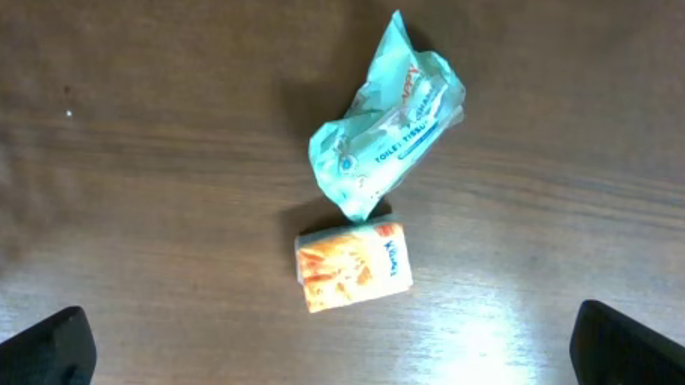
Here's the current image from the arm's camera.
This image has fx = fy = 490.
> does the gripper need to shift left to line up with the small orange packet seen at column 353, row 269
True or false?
False
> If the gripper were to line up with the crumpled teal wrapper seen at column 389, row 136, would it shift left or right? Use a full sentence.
Relative to the end effector, the crumpled teal wrapper seen at column 389, row 136 falls on the right.
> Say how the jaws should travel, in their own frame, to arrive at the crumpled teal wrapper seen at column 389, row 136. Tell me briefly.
It's 1.3 inches right, 1.7 inches down and 7.9 inches forward.
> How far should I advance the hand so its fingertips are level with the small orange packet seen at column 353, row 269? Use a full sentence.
Looking down the gripper's axis, the fingertips are behind the small orange packet seen at column 353, row 269 by 7.7 inches.
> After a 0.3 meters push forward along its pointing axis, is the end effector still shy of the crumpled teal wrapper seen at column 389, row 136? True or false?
False
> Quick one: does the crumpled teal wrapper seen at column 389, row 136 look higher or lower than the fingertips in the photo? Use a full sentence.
In the photo, the crumpled teal wrapper seen at column 389, row 136 appears higher than the fingertips.
